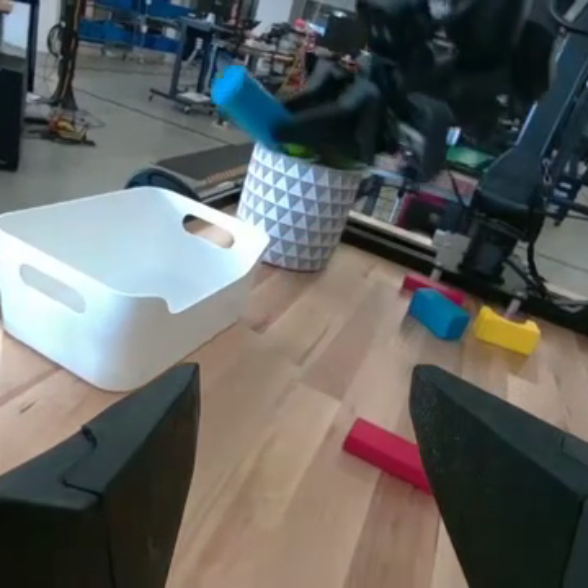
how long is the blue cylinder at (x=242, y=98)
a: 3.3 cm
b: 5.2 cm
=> b
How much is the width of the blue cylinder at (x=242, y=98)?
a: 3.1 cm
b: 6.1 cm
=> a
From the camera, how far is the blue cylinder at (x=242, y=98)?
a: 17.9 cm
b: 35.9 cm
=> b
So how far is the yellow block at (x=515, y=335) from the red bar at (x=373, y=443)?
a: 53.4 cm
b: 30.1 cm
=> b
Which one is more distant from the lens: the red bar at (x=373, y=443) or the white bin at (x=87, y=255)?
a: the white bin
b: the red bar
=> a
